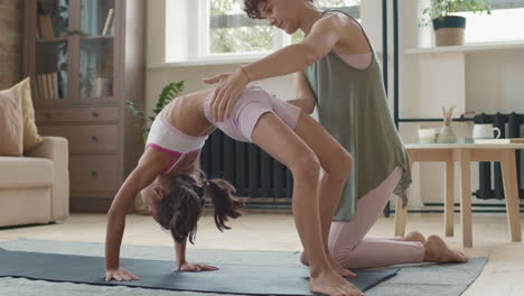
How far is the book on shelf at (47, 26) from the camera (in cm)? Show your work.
Edge pixels: (44, 14), (47, 39)
Physical size ≈ 19.5 cm
Size in the image = √((47 - 44)² + (39 - 14)²) = 25 px
Focal length ≈ 640 px
Distance from the camera = focal length × physical size / size in the image = 640 × 19.5 / 25 = 499.2 cm
